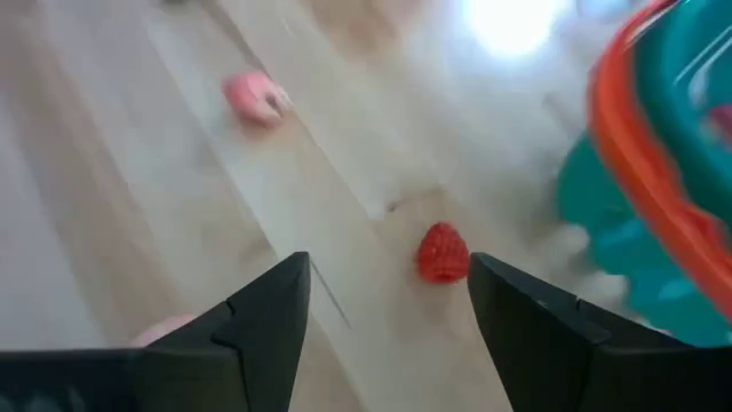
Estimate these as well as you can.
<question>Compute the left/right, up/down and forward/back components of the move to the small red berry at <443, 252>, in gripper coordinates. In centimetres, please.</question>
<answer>right: 2.4, down: 2.0, forward: 5.0</answer>
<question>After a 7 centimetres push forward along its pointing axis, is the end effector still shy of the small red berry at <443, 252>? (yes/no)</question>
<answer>No</answer>
